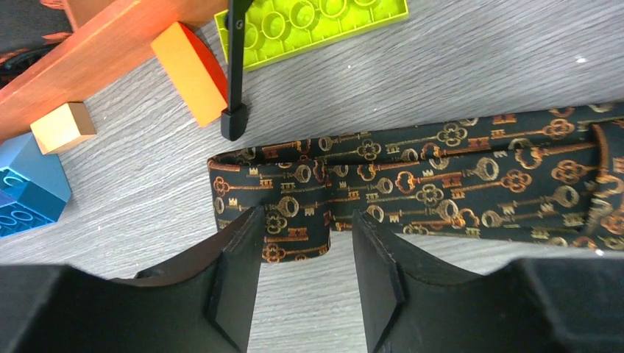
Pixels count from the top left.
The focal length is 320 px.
**With pixel x increasing to the right, is the image centre's x minus the orange block at <189, 62>'s x-coordinate negative or positive?**
positive

**To look directly at the orange block at <189, 62>, should a person facing the camera head-on turn right or left?**
right

